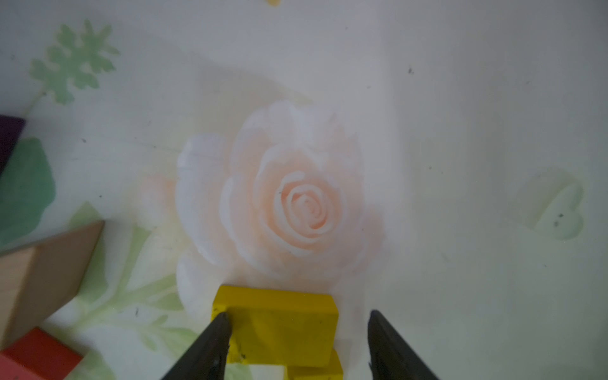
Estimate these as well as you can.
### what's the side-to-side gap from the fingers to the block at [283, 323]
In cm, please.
Left by 0.8 centimetres.

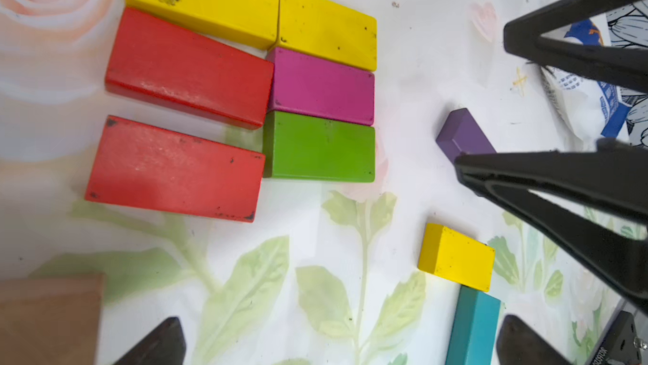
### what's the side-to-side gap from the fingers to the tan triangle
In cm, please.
Left by 9.3 centimetres.

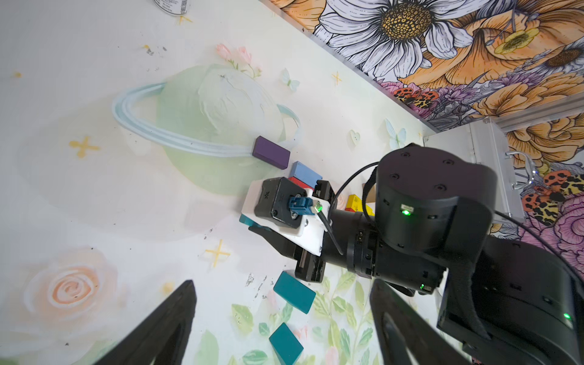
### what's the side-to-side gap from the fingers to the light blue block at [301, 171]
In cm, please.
Right by 2.7 centimetres.

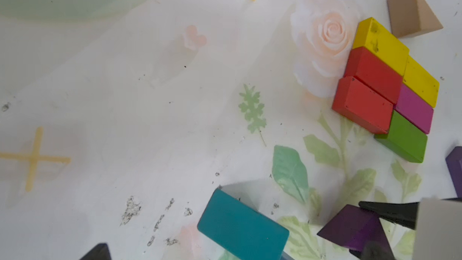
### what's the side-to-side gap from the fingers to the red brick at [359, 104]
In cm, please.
Right by 10.8 centimetres.

